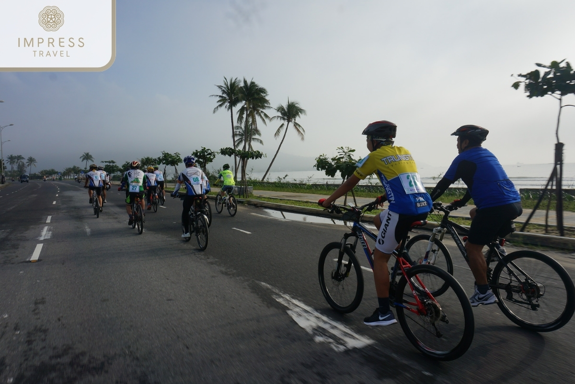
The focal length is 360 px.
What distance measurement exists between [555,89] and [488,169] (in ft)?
20.8

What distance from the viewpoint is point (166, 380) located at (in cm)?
270

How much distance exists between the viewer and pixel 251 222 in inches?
461

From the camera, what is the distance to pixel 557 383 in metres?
2.64

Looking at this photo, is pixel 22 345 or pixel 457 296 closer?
pixel 457 296

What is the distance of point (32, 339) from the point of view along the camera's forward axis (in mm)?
3434

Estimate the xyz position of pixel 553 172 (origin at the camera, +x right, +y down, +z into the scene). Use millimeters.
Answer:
(6168, -462, 8312)

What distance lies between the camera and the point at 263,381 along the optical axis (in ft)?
8.78

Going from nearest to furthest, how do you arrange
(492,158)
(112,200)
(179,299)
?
(492,158) < (179,299) < (112,200)

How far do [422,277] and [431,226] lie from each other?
22.3ft

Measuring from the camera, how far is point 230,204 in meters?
13.4

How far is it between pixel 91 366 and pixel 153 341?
0.55 metres

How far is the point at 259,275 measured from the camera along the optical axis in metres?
5.50

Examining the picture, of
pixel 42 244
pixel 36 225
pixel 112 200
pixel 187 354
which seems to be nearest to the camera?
pixel 187 354

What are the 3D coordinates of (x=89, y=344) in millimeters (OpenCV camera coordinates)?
(-1823, 1403, 3303)

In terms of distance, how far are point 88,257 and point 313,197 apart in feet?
45.9

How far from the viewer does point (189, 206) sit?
8078 millimetres

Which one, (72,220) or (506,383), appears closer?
(506,383)

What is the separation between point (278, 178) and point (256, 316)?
33031 mm

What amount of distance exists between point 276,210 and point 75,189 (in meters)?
33.1

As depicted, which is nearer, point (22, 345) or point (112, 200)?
point (22, 345)

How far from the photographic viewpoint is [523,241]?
7.86m

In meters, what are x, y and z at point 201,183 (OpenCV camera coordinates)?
(-1.93, -0.19, 8.00)
